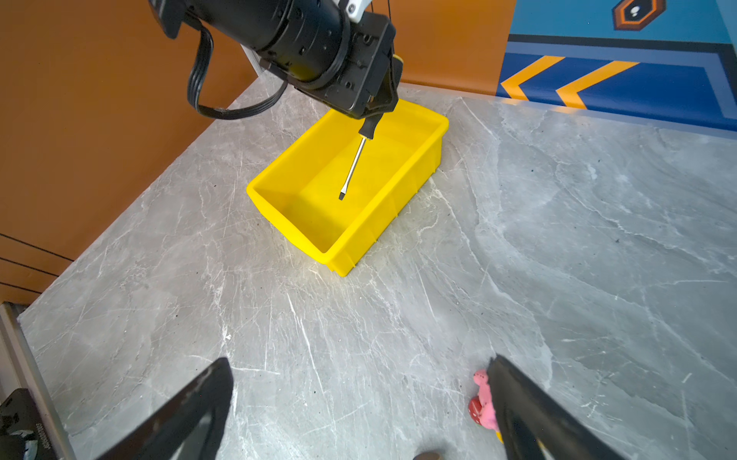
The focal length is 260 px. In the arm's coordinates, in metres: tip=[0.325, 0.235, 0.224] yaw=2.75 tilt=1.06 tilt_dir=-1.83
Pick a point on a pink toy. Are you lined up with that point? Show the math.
Pink toy: pixel (487, 417)
Going straight down, the gripper lands at: (407, 388)
Offset right in the image ≈ 0.066 m
Offset up in the image ≈ -0.021 m
Image right, in the arm's axes = (cos(yaw), sin(yaw)) = (cos(2.75), sin(2.75)) = (-0.924, 0.382)
Image up, in the arm's axes = (-sin(yaw), cos(yaw)) = (-0.382, -0.924)
Move = offset right × image right + offset up × image up = 0.066 × (-0.924, 0.382) + (-0.021) × (-0.382, -0.924) = (-0.053, 0.045) m
Target = tip + move = (0.325, 0.235) + (-0.053, 0.045) = (0.272, 0.280) m
Length of the move = √((-0.053)² + 0.045²) = 0.070 m
Lined up (within 0.02 m)? 0.070 ≥ 0.02, so no
